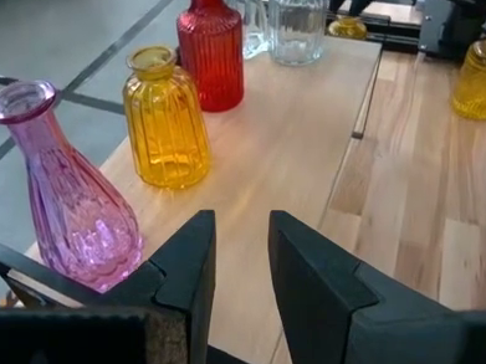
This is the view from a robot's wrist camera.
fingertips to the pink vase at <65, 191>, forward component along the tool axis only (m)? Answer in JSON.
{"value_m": 0.112}
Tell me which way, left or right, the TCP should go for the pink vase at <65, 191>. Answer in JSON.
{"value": "left"}
